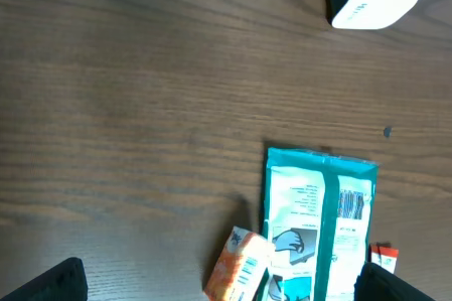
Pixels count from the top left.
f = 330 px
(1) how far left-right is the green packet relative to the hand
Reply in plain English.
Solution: Probably 3.9 inches right.
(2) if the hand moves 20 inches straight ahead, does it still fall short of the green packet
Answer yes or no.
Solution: no
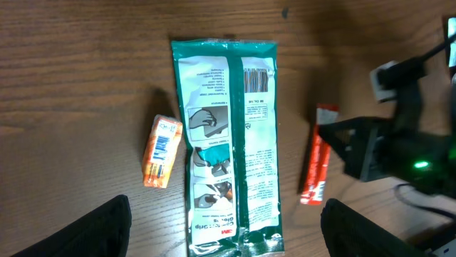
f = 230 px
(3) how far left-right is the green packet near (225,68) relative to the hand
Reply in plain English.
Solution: Probably 0.2 inches left.
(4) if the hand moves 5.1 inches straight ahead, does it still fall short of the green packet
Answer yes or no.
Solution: yes
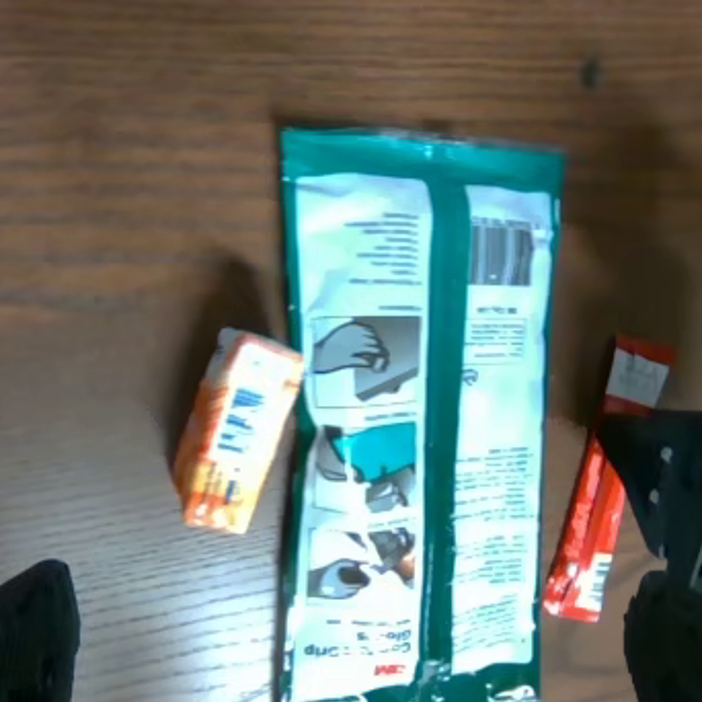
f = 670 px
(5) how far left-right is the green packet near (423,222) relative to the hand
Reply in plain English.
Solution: Probably 1.1 inches right.
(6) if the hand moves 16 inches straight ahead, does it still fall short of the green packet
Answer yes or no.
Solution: no
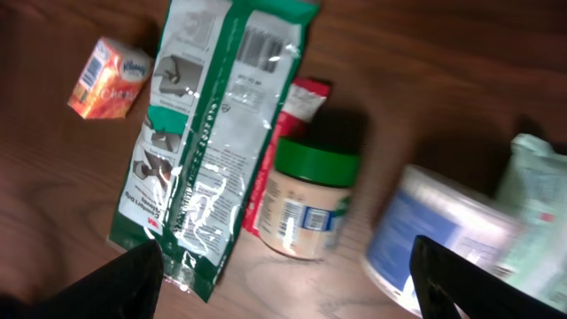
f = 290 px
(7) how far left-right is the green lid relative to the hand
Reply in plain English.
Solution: Probably 1.2 inches right.
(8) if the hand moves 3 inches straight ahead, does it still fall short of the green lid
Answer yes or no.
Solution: yes
